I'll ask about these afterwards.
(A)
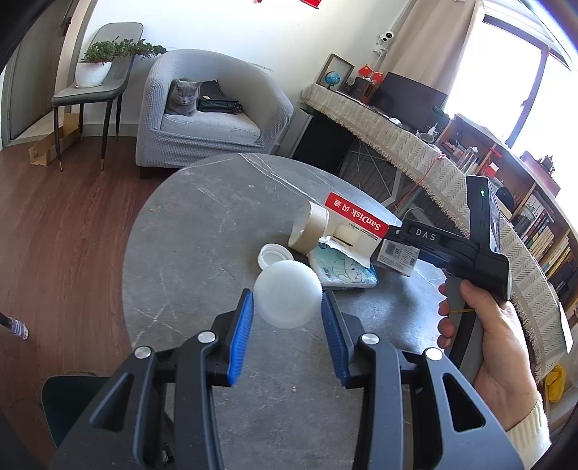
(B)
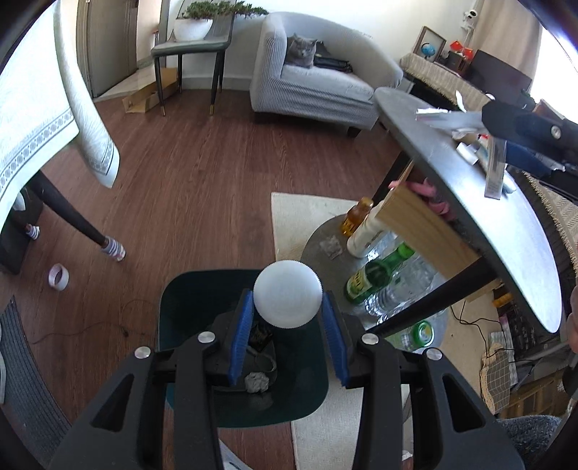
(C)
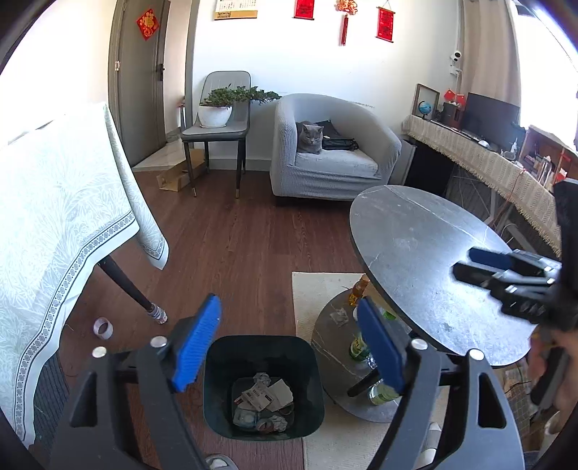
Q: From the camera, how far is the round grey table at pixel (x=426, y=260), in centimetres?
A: 29.3
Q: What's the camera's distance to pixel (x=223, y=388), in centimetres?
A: 49.1
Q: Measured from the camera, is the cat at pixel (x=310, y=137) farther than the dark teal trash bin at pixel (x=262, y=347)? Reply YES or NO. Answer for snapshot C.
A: YES
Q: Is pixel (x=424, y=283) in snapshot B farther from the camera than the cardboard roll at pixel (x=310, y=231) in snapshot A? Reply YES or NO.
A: YES
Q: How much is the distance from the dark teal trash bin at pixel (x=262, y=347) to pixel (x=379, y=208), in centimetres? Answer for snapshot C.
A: 39.1
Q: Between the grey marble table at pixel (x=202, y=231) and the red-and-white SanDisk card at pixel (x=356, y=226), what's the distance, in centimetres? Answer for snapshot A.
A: 15.7
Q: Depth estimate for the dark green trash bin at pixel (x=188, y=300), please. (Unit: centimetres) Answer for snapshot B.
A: 34.2
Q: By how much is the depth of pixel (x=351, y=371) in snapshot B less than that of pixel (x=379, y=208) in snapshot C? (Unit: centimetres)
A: 33.5
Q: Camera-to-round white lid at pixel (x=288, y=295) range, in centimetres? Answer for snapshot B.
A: 11.4
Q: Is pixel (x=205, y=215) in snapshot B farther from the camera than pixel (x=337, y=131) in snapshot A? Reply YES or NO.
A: NO
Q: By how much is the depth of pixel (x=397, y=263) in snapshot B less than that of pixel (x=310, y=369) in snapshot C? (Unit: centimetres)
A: 5.9
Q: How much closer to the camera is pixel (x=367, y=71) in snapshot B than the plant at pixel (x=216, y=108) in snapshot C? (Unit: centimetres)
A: 21.3
